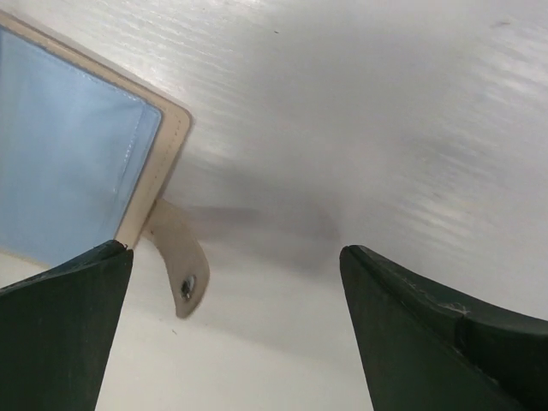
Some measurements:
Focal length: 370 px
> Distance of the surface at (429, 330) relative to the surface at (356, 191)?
77 millimeters
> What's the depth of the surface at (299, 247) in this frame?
167 millimeters
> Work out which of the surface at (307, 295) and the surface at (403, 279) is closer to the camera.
The surface at (403, 279)
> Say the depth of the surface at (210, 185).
155 millimeters
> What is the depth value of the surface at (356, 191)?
155 millimeters
